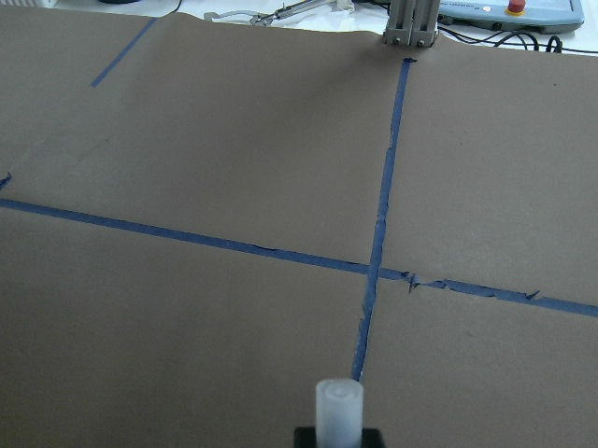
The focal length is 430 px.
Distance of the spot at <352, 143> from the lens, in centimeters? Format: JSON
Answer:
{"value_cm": 48.3}
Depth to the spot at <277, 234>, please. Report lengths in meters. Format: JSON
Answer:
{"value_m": 0.406}
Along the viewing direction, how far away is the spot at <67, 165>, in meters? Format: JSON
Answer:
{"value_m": 0.477}
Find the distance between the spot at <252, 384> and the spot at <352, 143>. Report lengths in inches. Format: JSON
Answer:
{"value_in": 11.1}
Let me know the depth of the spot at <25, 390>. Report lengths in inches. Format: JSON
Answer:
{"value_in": 12.7}
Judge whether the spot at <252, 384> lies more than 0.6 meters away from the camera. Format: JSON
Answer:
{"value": false}
